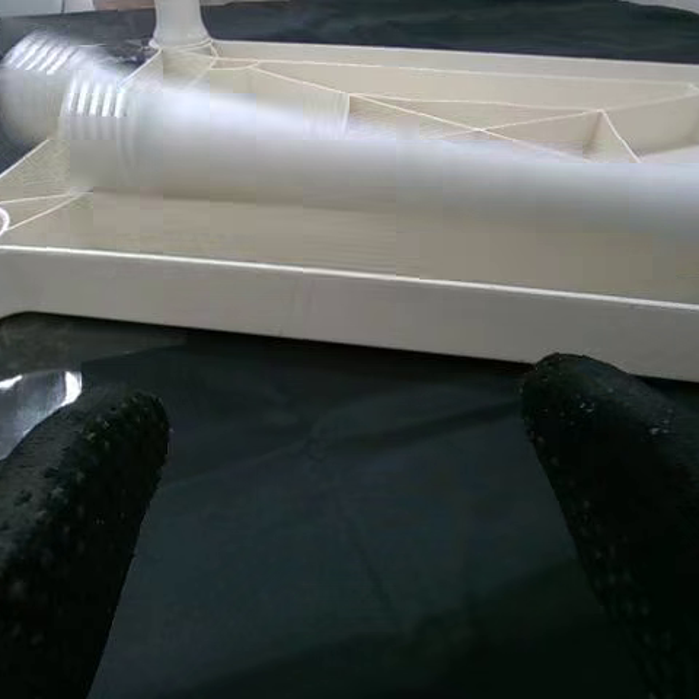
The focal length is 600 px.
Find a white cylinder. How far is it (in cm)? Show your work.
Position in the image: (178, 29)
Opposite edges: (156, 24), (203, 24)
Apparent size = 203 − 156 = 47 px
Actual size ≈ 3.6 cm
Depth = focal length × actual size / apparent size = 600 × 3.6 / 47 = 46.0 cm
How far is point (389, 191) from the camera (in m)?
0.254
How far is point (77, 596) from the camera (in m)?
0.068
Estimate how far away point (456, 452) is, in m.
0.200
